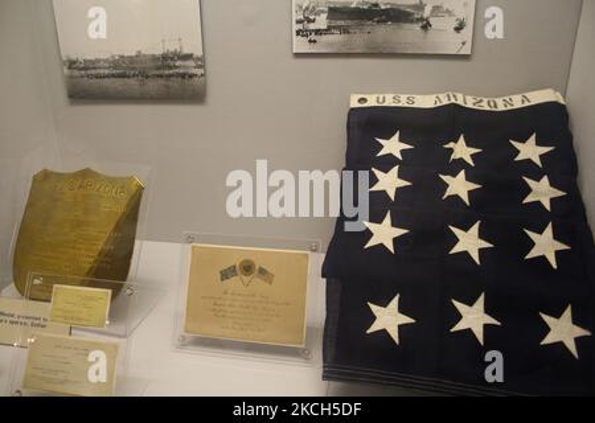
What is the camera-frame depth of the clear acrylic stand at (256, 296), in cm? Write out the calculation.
Opposite edges: (179, 294), (307, 294)
Actual span across the view ~ 23.5 cm
Span in the image = 307 - 179 = 128 px
Focal length ~ 430 px
Distance = focal length * actual span / span in the image = 430 * 23.5 / 128 = 78.9 cm
